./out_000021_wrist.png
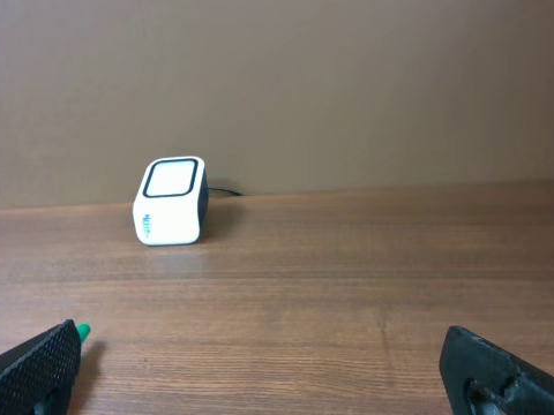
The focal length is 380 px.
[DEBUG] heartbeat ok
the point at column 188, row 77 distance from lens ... 56.3 centimeters.
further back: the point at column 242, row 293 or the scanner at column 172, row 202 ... The scanner at column 172, row 202.
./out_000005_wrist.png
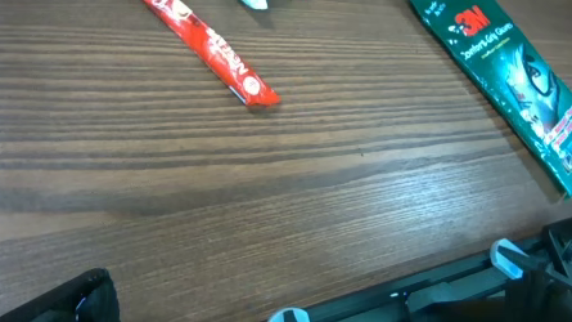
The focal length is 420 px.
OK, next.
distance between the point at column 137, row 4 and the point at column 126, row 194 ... 16.0 centimeters.
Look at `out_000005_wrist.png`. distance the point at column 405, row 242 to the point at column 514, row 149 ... 18.5 centimeters.
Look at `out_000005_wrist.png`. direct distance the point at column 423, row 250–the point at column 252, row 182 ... 15.5 centimeters.
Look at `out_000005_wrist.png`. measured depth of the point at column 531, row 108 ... 43.8 centimeters.
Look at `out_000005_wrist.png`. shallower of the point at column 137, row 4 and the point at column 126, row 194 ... The point at column 126, row 194.
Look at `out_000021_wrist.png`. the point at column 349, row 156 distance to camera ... 60.9 centimeters.
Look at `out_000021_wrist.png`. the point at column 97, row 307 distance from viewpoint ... 40.2 centimeters.
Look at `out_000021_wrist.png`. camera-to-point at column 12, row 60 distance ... 56.0 centimeters.
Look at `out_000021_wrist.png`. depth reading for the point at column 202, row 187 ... 52.7 centimeters.
